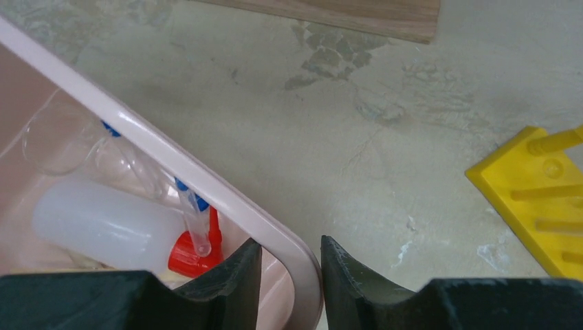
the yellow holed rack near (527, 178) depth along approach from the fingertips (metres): 0.102
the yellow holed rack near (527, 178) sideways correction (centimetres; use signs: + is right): 20.9
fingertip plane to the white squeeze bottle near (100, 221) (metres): 0.065
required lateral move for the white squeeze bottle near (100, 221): left
